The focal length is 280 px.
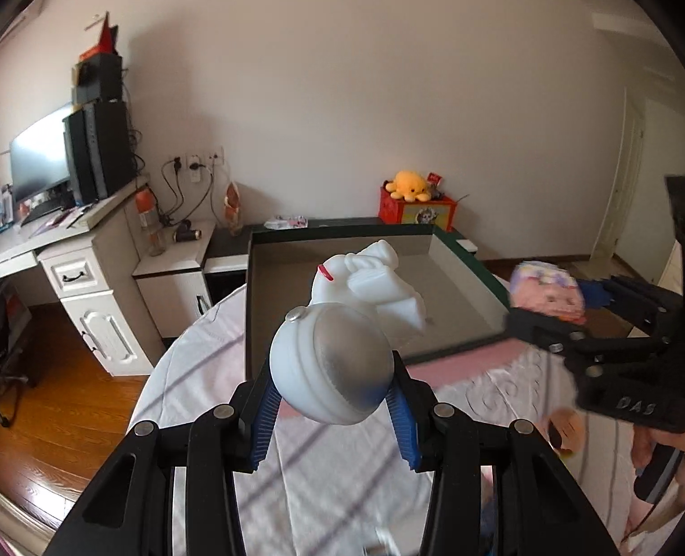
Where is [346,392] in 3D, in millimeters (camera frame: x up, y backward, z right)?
(-37, -85, 1)

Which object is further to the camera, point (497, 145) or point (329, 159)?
point (497, 145)

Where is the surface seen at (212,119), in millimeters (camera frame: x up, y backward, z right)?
(659, -918, -527)

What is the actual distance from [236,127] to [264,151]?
0.166 metres

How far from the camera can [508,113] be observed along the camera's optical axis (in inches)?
46.69

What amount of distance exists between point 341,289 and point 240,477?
0.157 meters

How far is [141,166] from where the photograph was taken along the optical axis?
2.999 feet

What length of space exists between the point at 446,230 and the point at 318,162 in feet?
2.227

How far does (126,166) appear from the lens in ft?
2.578

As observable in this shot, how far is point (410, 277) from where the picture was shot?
38.0 centimetres

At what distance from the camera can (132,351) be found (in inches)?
32.35

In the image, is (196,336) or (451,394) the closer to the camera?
(451,394)

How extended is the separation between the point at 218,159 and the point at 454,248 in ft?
3.458

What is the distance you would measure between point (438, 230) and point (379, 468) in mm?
335

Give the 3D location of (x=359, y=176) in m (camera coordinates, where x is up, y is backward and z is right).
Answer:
(0.475, -1.234, 0.083)

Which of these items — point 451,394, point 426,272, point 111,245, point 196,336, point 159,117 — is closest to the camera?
point 451,394

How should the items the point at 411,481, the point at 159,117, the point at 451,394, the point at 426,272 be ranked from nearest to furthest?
the point at 411,481
the point at 451,394
the point at 426,272
the point at 159,117

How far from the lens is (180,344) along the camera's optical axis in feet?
0.837

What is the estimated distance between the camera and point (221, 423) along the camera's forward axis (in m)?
0.066

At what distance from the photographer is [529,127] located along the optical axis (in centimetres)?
125.4

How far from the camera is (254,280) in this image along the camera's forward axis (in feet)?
1.019

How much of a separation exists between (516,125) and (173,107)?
180.0 cm
